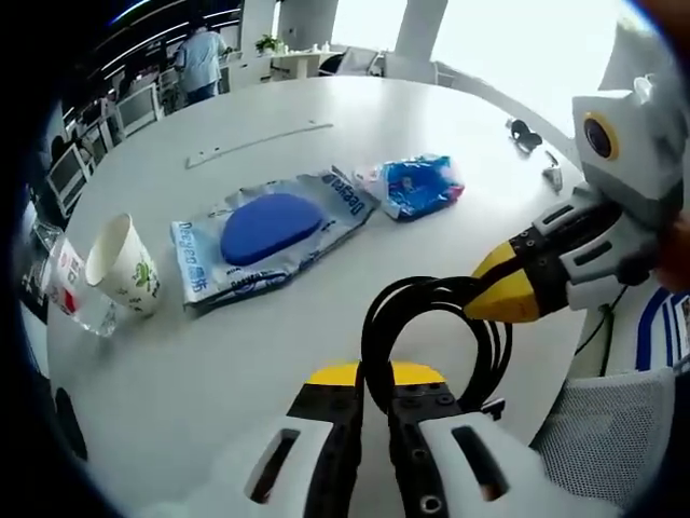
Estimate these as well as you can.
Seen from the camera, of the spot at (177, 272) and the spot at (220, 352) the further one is the spot at (177, 272).
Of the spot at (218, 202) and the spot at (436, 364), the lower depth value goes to the spot at (436, 364).
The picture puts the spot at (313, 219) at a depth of 0.23m.
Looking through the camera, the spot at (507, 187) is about 0.38m away.
